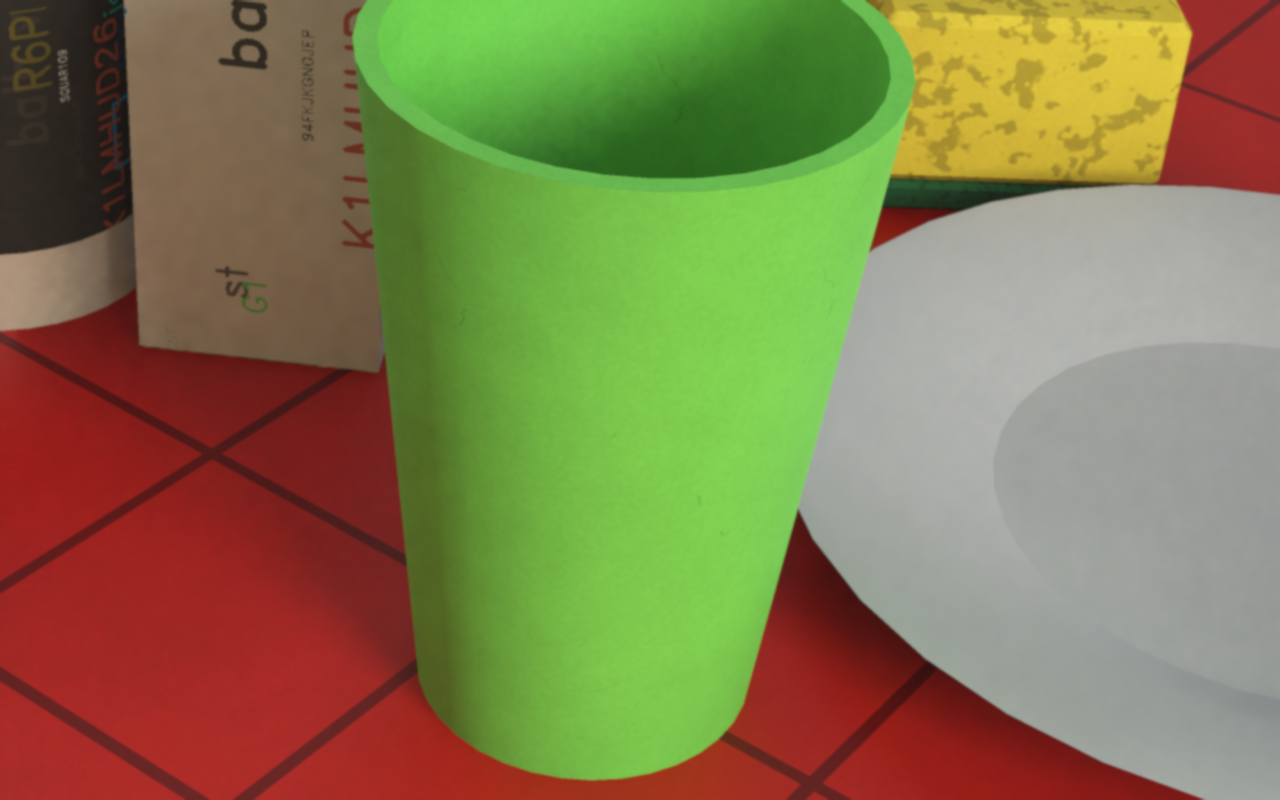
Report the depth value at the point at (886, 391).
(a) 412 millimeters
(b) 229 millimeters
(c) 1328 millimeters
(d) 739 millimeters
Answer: (a)
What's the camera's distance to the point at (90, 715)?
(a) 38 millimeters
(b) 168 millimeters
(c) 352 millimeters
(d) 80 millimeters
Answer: (c)
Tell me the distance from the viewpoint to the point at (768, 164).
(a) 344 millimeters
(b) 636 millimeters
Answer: (a)
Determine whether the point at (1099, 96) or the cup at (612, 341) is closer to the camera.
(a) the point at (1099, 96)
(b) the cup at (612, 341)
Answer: (b)
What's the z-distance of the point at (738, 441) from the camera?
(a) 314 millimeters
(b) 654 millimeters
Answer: (a)
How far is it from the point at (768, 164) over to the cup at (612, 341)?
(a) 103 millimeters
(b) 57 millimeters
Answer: (b)
